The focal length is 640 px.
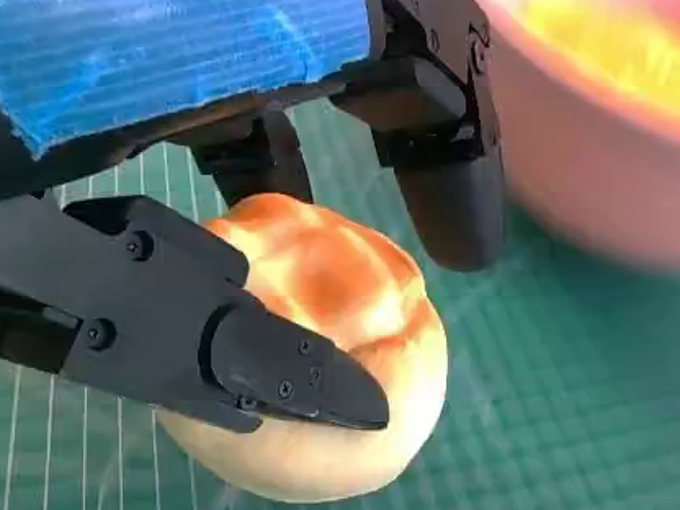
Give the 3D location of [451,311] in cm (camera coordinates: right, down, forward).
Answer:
(4.3, 2.1, 24.3)

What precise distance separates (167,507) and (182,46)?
15.3 centimetres

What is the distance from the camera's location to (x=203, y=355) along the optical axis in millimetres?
94

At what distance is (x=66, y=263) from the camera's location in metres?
0.08

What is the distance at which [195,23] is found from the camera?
0.06 meters

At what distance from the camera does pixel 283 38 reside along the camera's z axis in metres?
0.07

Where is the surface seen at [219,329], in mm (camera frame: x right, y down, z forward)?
(-17, 11, 94)

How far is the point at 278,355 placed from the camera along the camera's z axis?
10.3cm

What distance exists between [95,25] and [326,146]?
0.790ft

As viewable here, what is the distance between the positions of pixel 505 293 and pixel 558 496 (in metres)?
0.08

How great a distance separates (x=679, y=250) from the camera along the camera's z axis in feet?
0.69

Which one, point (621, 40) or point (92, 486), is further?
point (621, 40)

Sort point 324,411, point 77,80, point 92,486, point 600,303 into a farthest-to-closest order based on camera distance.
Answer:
point 600,303 → point 92,486 → point 324,411 → point 77,80

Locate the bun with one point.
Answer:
(407,371)

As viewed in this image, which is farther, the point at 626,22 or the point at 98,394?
the point at 626,22

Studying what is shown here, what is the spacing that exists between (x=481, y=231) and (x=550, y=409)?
95mm

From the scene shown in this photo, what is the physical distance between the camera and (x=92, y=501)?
0.592ft

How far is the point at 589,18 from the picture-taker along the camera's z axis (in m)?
0.27
